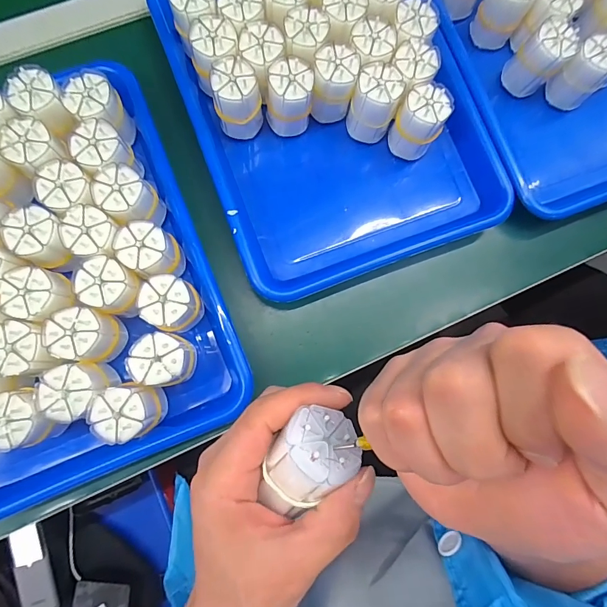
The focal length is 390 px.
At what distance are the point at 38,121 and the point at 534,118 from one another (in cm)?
44.9

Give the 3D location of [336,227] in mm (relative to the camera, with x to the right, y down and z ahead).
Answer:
(31, -70, 363)

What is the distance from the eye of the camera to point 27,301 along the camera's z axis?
279 mm

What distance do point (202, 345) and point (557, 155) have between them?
0.383 meters

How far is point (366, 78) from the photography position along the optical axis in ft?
1.045

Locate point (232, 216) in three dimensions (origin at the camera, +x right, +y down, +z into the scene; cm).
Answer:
(-6.0, -7.3, 32.9)

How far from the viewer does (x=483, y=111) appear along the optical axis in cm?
35.7

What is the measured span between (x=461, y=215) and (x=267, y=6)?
245 millimetres

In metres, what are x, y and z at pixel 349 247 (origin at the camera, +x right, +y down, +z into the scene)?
(0.042, -0.051, 0.356)

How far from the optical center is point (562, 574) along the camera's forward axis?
0.849ft

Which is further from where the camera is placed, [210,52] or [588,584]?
[210,52]

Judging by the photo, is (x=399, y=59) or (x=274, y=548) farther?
(x=399, y=59)

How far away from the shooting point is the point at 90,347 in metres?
0.279

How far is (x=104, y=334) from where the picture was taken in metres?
0.285

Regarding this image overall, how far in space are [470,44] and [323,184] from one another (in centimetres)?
21.4

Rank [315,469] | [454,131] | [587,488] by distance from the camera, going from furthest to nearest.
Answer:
[454,131]
[315,469]
[587,488]

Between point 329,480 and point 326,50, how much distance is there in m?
0.321

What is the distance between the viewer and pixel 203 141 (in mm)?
338

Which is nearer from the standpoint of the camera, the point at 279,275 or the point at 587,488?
the point at 587,488

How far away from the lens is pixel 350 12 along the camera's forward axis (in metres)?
0.330

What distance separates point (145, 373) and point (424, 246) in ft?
0.820

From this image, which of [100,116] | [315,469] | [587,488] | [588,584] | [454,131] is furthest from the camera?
[454,131]

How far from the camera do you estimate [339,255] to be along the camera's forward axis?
1.158ft
